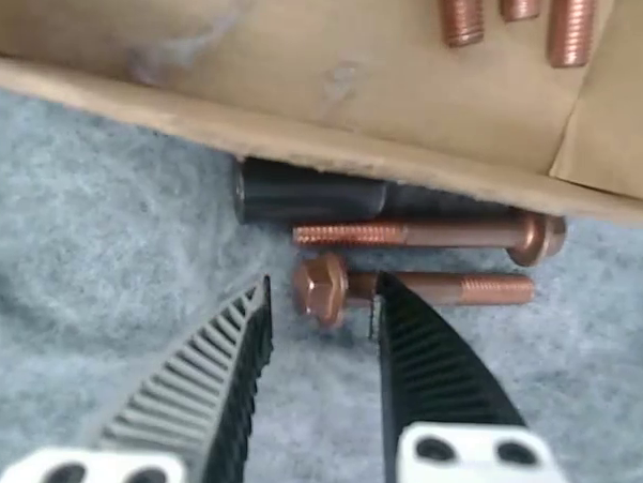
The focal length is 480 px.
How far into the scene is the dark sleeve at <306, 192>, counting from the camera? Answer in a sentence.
The dark sleeve at <306, 192> lies at roughly 11.0 centimeters from the camera.

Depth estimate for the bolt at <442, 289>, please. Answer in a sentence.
The bolt at <442, 289> appears at a camera distance of 13.8 centimeters.

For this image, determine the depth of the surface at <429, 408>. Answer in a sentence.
The camera is separated from the surface at <429, 408> by 8.6 centimeters.

